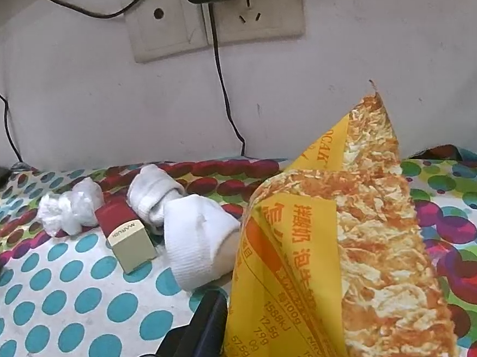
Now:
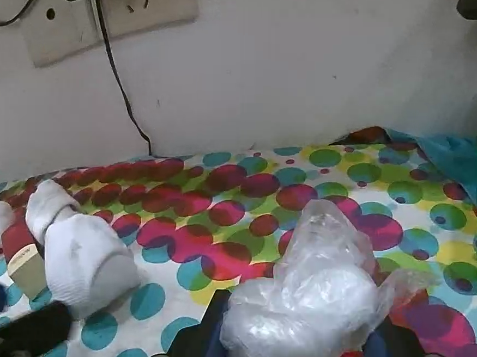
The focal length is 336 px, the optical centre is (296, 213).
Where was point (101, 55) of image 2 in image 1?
[208, 58]
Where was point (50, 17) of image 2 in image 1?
[158, 16]
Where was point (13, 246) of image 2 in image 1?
[112, 222]
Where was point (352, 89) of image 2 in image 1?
[432, 111]
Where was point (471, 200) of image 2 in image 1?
out of view
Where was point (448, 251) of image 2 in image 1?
out of view
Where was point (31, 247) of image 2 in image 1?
[136, 222]
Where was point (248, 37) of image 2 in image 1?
[348, 58]
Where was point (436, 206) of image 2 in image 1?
out of view
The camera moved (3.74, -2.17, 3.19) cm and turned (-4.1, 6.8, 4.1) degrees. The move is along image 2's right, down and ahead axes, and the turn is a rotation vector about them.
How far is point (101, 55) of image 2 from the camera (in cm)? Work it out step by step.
Same point in image 1: (208, 58)
Lens distortion: too large to triangulate
Depth: about 21.7 cm
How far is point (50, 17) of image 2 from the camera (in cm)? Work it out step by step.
Same point in image 1: (158, 16)
Lens distortion: too large to triangulate
Depth: about 18.5 cm
